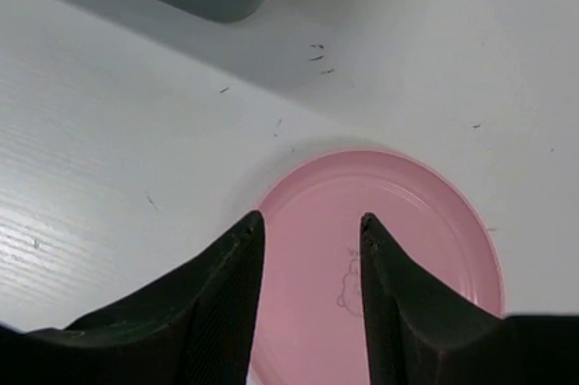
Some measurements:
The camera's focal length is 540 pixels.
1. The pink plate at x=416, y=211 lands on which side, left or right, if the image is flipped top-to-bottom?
Right
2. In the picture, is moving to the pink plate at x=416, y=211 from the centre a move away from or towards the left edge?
Away from
